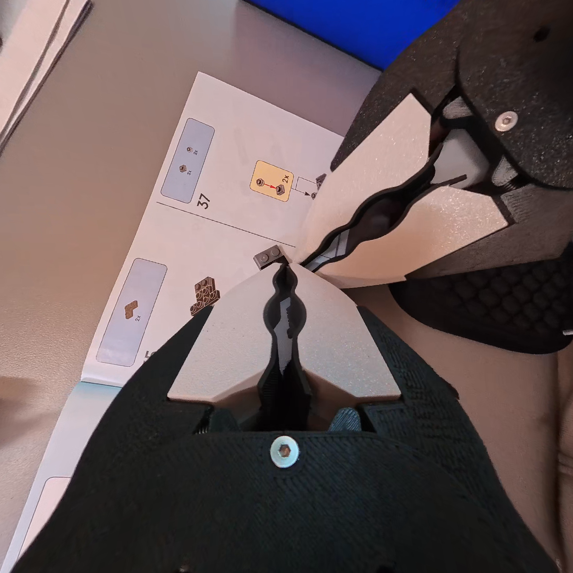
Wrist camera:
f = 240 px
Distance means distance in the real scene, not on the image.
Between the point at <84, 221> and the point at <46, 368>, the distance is 7.6 cm.
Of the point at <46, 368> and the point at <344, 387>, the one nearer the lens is the point at <344, 387>.
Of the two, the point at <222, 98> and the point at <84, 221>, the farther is the point at <222, 98>.
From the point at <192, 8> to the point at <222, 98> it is 6.7 cm.
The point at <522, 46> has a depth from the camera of 7.6 cm.
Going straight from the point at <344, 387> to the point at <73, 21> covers 24.0 cm.
